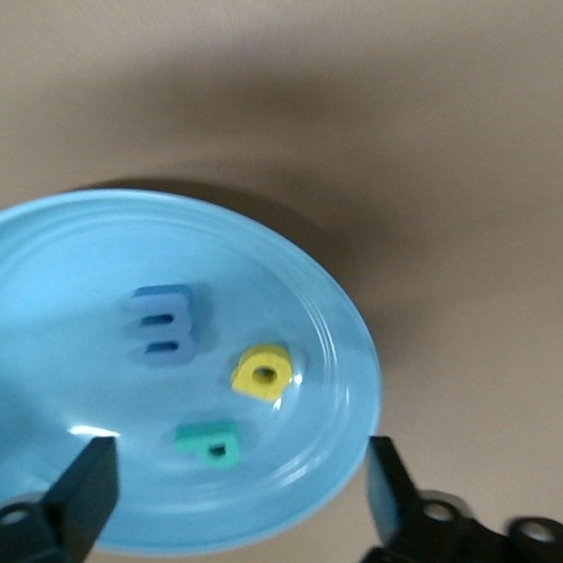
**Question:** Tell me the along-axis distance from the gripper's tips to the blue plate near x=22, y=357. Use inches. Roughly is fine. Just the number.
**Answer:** 2

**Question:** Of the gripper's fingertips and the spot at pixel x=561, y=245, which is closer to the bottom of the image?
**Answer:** the gripper's fingertips

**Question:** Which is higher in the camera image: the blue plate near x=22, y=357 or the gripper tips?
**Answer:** the blue plate near x=22, y=357

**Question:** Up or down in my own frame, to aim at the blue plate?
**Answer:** up

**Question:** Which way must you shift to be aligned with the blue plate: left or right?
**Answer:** left

